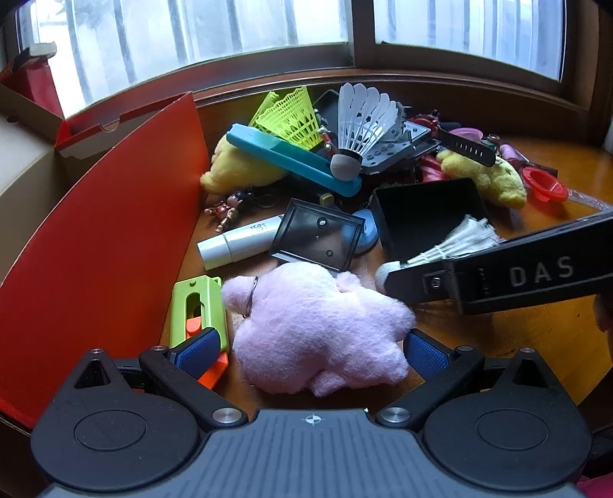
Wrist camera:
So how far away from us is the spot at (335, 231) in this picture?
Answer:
roughly 21.5 centimeters
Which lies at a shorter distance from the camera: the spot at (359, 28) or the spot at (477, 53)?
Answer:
the spot at (359, 28)
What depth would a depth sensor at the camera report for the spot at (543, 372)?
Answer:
roughly 6.4 centimeters
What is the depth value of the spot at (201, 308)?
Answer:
roughly 17.0 centimeters
